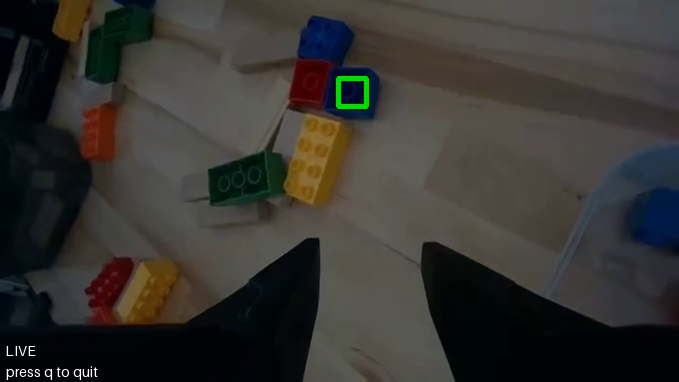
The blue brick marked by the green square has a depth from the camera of 10 in.
